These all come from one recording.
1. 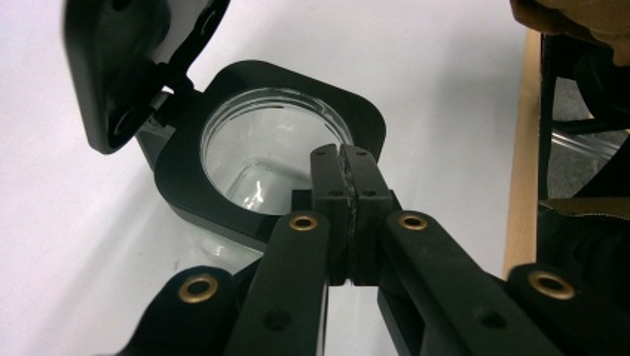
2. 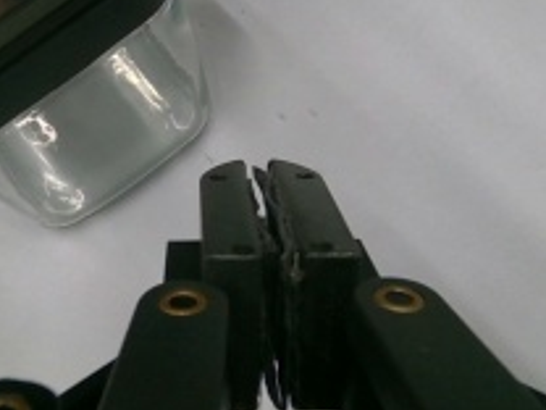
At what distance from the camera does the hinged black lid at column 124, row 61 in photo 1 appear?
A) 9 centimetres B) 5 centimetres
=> A)
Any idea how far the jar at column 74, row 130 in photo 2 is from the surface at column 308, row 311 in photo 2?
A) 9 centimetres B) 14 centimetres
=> A)
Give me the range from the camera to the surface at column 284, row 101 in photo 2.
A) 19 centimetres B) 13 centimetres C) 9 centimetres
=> A)
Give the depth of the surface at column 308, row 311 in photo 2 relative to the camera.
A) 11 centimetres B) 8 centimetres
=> B)
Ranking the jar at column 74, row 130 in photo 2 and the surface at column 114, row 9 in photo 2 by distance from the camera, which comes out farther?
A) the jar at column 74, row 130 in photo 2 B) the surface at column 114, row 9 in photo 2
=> A)
